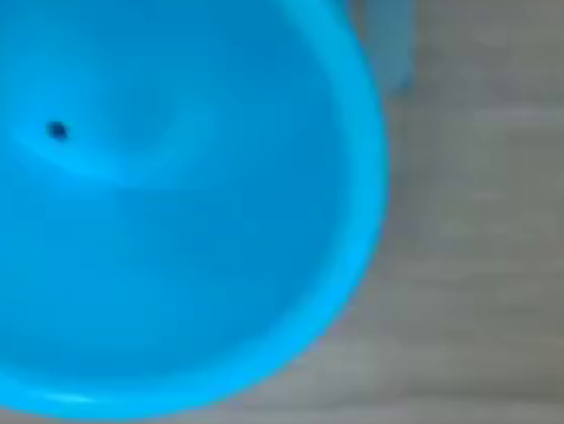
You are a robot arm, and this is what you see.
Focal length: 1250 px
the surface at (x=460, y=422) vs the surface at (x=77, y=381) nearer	The surface at (x=77, y=381).
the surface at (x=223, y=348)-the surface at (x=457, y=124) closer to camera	The surface at (x=223, y=348).
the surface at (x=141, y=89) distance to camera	10.4 inches.
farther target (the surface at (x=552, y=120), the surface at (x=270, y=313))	The surface at (x=552, y=120).
